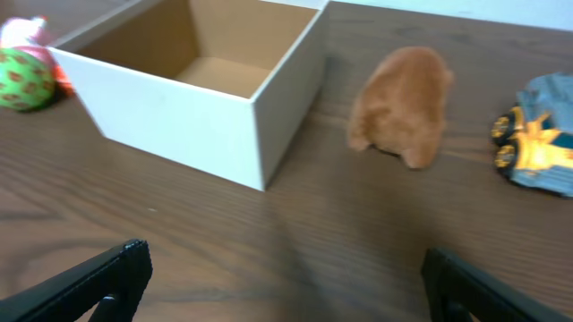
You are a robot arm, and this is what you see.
<question>The green numbered ball at x=27, y=77: how do the jaws need to move on all three axes to get there? I need it in cm.</question>
<answer>27.8 left, 2.3 up, 24.5 forward</answer>
